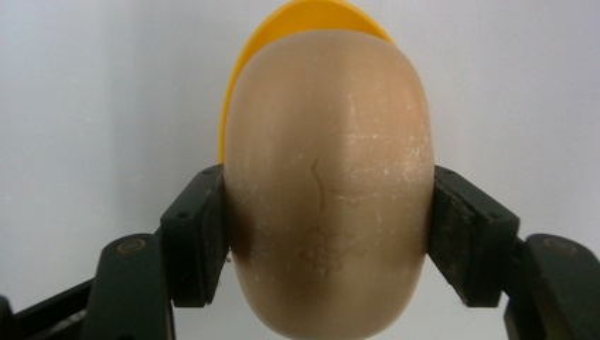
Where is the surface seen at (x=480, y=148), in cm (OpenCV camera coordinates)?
(9.5, -1.1, 16.1)

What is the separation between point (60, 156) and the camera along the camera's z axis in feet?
0.52

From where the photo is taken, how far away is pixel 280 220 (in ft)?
0.24

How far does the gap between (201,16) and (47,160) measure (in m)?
0.11

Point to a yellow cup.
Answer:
(312, 14)

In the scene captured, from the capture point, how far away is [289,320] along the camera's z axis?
0.08m

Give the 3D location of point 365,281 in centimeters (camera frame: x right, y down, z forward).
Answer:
(1.7, 2.8, 7.7)

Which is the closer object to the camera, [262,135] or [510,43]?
[262,135]

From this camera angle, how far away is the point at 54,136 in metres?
0.16

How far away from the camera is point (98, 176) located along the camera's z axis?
0.16m

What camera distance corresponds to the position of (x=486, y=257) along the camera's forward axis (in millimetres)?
68

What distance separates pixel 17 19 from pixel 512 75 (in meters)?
0.24

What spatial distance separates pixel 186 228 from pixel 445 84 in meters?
0.14

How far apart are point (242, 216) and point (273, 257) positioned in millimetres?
13

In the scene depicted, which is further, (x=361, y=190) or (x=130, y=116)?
(x=130, y=116)

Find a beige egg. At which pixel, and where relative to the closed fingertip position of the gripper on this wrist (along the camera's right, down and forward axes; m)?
[329, 184], offset (-0.002, -0.003, -0.042)

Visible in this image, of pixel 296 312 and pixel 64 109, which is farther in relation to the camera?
pixel 64 109

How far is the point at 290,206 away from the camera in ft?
0.24

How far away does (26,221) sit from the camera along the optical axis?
16.7 centimetres
